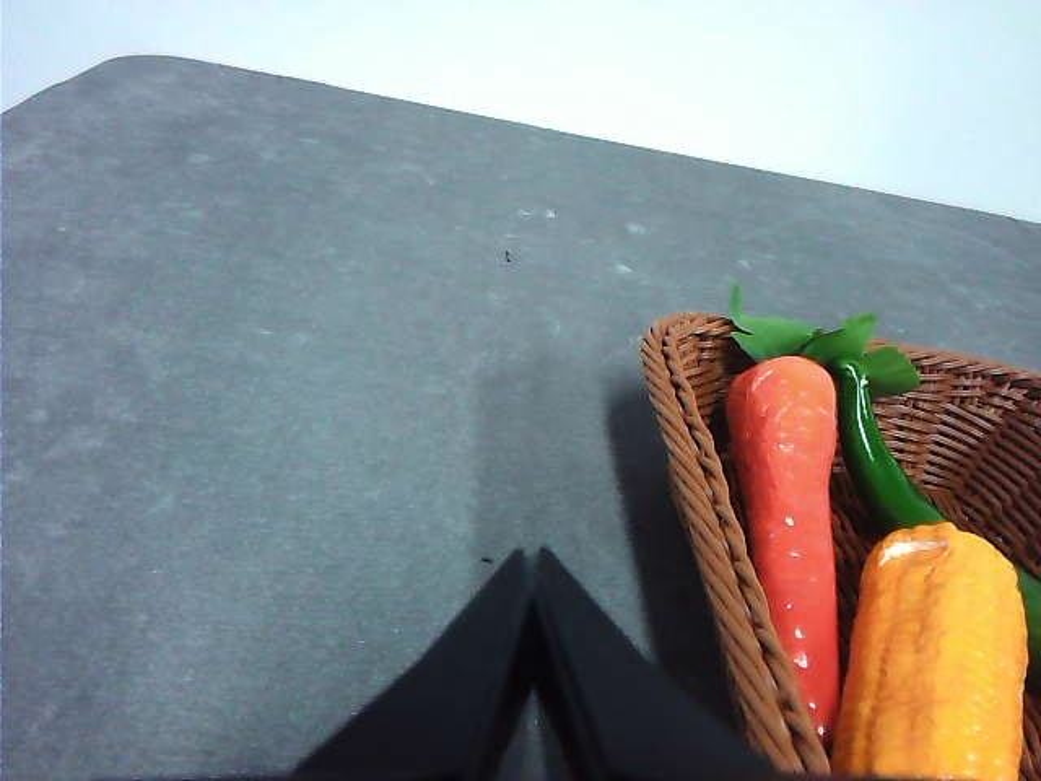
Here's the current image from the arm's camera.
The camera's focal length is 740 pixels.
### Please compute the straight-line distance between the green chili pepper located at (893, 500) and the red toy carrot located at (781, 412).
About 6.2 centimetres apart.

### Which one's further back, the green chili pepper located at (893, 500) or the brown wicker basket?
Farther: the brown wicker basket

